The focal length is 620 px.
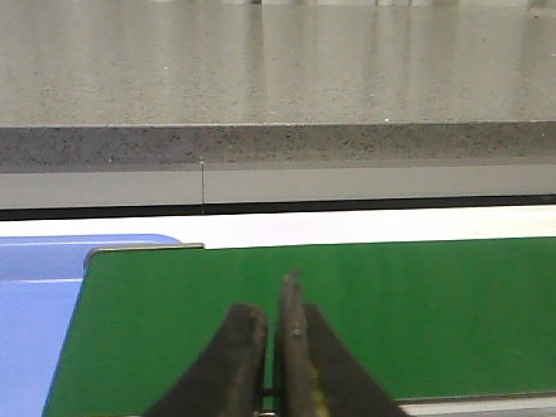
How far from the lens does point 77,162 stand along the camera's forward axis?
56.6 centimetres

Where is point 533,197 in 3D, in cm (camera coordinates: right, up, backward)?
(26.6, 1.1, -64.7)

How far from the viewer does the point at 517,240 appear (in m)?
0.447

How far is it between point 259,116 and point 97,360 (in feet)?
1.046

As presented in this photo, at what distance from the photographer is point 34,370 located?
1.342 feet

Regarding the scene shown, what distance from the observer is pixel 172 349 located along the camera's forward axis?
340 mm

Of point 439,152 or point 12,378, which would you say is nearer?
point 12,378

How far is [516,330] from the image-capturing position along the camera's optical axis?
356 millimetres

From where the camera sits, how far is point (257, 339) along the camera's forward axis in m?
0.103

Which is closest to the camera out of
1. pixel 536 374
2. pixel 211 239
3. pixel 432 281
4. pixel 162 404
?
pixel 162 404

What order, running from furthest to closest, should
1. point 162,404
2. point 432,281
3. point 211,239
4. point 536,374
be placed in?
point 211,239
point 432,281
point 536,374
point 162,404

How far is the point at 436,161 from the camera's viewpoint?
61.0 centimetres

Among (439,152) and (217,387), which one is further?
(439,152)

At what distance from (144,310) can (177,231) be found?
0.220 metres

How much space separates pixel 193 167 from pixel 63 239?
0.466 ft

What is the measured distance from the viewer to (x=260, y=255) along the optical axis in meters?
0.424

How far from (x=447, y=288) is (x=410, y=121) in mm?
244

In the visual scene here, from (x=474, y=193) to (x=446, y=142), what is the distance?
71mm

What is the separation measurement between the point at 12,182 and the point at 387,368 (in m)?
0.405

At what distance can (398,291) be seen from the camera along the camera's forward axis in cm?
38.9

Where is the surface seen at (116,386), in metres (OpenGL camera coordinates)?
(-0.081, -0.090, -0.315)

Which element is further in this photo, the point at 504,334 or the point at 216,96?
the point at 216,96

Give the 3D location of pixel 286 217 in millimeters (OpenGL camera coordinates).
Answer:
(8, -9, -612)
